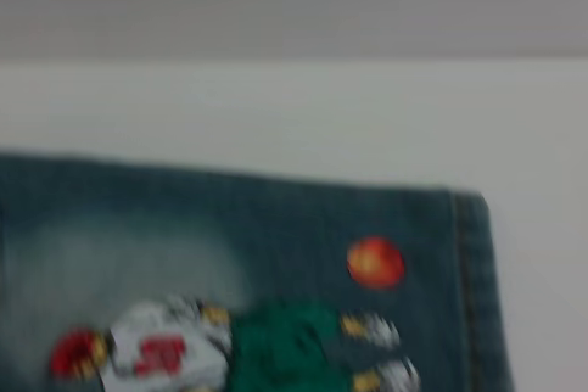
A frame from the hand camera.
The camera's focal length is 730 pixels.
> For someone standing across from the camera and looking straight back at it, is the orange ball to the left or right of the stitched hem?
right
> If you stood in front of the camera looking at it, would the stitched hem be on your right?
no
